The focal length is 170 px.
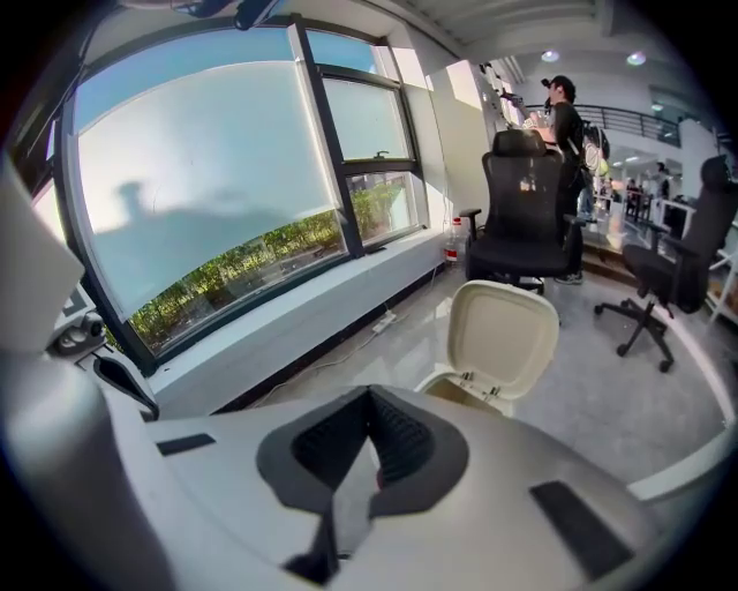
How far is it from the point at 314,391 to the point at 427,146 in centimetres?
207.0

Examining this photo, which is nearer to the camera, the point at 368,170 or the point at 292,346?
the point at 292,346

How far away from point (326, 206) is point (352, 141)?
54.9 cm

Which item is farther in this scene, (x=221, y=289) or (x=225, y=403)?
(x=221, y=289)

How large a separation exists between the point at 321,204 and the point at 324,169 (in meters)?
0.254

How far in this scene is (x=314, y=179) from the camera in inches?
39.66

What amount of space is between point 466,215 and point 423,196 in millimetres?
910

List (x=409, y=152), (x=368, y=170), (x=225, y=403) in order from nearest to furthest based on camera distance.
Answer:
(x=225, y=403) < (x=368, y=170) < (x=409, y=152)

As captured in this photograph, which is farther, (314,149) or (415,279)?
(415,279)

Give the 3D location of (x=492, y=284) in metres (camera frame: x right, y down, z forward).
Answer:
(0.189, -0.020, 0.237)

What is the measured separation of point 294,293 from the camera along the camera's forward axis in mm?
1006

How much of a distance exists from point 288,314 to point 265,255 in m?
0.484

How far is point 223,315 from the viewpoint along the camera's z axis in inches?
34.09

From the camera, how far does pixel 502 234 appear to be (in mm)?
929

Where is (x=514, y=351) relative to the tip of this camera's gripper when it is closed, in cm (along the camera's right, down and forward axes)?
(26.0, 4.2, 14.1)

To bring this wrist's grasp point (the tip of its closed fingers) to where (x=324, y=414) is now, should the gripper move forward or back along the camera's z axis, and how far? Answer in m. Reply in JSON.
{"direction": "back", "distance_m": 0.035}

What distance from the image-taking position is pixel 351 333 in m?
1.128

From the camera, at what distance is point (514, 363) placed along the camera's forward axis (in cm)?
25.2

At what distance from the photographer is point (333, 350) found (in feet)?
3.485

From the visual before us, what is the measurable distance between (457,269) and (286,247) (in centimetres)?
145.9

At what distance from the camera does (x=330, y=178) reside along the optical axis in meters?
1.038

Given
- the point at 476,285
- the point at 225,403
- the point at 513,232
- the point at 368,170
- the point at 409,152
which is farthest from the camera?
the point at 409,152

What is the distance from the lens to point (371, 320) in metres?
1.211

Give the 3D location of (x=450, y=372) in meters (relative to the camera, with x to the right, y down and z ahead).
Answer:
(0.188, 0.177, 0.373)

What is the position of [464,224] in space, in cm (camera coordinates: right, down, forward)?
(79.1, -61.8, 131.0)

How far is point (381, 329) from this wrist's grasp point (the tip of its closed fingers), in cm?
100.9

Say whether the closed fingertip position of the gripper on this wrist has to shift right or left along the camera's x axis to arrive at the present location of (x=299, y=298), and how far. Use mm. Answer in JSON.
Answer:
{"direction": "left", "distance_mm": 392}
